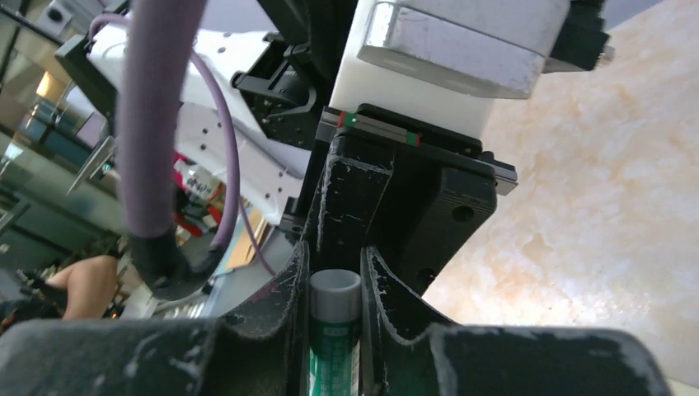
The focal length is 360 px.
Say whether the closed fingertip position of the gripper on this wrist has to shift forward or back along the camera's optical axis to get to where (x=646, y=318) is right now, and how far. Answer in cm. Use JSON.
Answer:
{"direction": "forward", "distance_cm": 14.0}

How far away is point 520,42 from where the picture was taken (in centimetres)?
7.7

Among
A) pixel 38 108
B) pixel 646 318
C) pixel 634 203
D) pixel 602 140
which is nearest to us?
pixel 646 318

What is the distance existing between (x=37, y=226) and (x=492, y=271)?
5.631m

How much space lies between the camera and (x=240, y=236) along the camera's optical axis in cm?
94.3

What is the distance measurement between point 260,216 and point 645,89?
792 mm

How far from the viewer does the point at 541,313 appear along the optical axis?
1.133 feet

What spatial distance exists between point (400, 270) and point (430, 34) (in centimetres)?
9.2

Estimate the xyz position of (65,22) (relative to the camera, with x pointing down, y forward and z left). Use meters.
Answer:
(-0.335, 0.664, 0.536)

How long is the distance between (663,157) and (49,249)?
570.7 cm

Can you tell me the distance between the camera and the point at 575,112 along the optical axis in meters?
0.460

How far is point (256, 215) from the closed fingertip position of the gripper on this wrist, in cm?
83.6

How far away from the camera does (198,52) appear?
276mm

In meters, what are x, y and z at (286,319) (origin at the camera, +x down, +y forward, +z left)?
(0.025, 0.075, 0.013)

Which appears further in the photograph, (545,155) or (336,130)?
(545,155)

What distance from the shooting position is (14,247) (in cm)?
412.6

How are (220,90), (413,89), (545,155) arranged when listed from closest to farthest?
(413,89)
(220,90)
(545,155)

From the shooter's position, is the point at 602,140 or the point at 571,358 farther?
the point at 602,140

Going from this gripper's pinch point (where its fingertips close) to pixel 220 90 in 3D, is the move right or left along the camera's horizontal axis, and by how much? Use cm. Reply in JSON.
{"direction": "left", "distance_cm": 9.1}

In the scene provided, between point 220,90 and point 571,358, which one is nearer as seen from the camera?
point 571,358

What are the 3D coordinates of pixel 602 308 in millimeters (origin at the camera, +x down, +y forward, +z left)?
(96, 313, -225)

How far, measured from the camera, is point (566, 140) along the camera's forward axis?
0.443 meters

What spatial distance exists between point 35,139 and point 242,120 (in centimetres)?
527.0

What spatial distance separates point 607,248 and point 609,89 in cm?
22.8

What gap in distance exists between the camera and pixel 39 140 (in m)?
4.120

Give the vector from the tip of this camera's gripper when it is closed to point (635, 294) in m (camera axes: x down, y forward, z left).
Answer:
(0.060, 0.154, -0.250)

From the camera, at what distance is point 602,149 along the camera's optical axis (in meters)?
0.403
